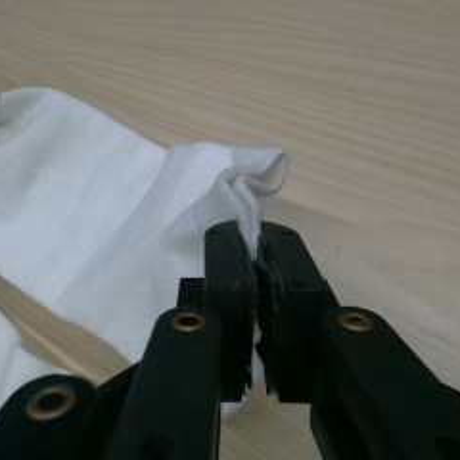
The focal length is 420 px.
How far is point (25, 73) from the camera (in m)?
0.280
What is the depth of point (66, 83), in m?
0.265
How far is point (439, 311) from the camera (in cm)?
14.9
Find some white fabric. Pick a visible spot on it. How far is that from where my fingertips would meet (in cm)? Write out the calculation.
Where the fingertips would meet: at (245, 254), depth ≈ 11.2 cm
White fabric: at (81, 207), depth ≈ 18.5 cm
Ahead = object depth − fingertip depth = 18.5 − 11.2 = 7.3 cm
Right of the fingertips ≈ -6.7 cm
Down from the fingertips ≈ -1.6 cm
Straight-line distance = √(ahead² + right² + down²) = √(7.3² + (-6.7)² + (-1.6)²) = 10.0 cm
